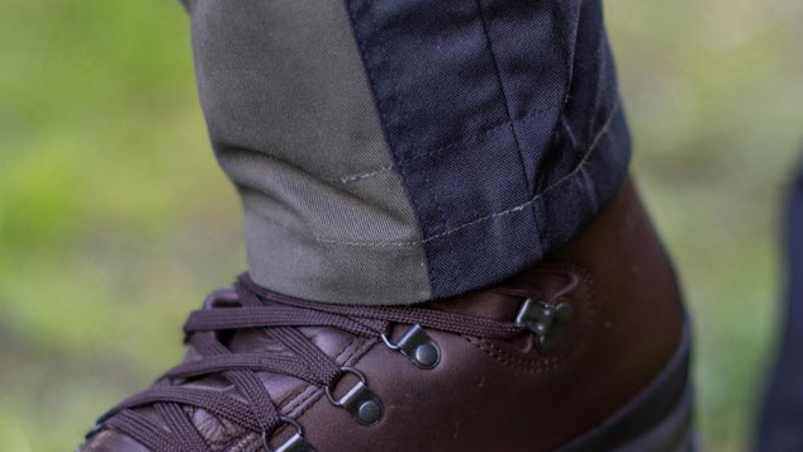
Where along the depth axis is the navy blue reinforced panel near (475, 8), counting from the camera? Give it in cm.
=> It's 76.2 centimeters away.
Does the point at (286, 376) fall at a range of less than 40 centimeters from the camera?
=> No.
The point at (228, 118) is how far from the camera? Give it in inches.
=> Depth: 30.7 inches.
